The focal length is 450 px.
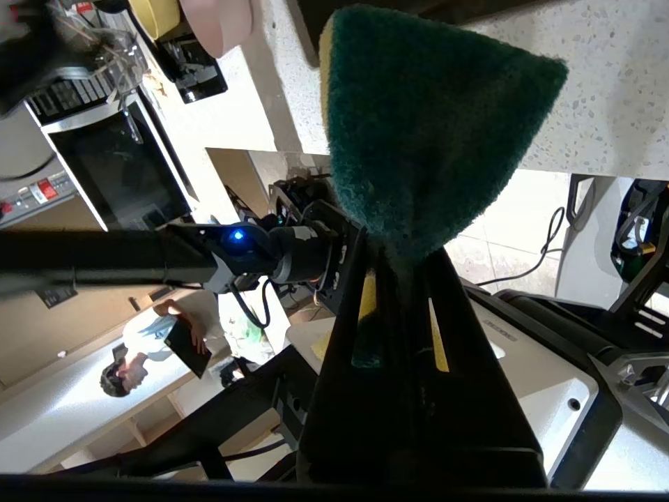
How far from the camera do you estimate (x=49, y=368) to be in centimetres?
317.6

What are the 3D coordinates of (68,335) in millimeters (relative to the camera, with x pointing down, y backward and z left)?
(578, -3159, 1829)

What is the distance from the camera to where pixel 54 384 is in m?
3.144

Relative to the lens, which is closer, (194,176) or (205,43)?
(205,43)

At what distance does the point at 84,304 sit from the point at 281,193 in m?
1.633

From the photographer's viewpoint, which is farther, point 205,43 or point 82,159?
point 82,159

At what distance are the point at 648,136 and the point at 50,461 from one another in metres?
3.672

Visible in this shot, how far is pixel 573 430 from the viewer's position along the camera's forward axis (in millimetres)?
405

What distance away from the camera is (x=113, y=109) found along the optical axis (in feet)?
4.061

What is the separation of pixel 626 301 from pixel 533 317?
440 millimetres

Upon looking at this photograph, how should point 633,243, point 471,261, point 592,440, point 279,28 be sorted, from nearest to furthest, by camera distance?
1. point 592,440
2. point 279,28
3. point 633,243
4. point 471,261

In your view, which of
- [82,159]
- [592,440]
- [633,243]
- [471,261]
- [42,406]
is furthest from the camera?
[42,406]

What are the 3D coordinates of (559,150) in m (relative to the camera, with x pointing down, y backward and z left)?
(-0.063, -0.277, -0.143)

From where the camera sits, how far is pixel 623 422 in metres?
0.362

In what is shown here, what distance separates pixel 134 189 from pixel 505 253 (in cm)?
126.0

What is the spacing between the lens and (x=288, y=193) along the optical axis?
2.663 metres

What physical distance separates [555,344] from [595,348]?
8.8 centimetres

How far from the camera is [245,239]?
0.602m

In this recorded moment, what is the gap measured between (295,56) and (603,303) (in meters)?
0.969

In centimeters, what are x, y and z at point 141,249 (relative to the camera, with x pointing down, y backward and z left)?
(-0.2, -52.3, 22.1)

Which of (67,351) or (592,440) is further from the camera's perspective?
(67,351)

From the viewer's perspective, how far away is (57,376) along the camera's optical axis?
320.5 cm

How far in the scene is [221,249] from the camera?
0.580 meters
